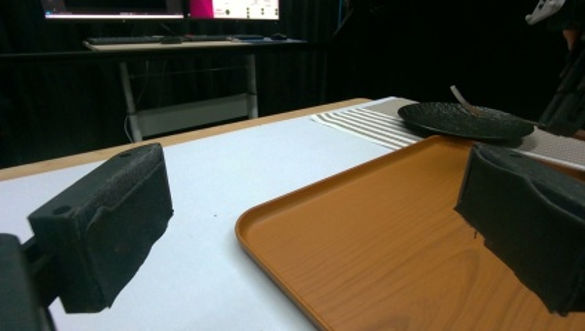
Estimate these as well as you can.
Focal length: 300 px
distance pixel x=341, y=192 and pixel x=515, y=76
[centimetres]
The straight-line distance between pixel x=341, y=192 and pixel x=515, y=76 is 63.3 cm.
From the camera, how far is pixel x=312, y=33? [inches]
The range from the camera to pixel x=312, y=33 is 83.8 in.
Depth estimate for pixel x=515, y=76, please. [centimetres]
The camera sees pixel x=515, y=76 at a depth of 68.7 cm.
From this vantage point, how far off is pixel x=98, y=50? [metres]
Pixel x=98, y=50 has a depth from the camera of 1.126 m.
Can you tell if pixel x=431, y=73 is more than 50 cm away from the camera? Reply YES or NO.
YES
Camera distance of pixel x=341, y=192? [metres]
Pixel x=341, y=192 lies at roughly 0.325 m from the camera.
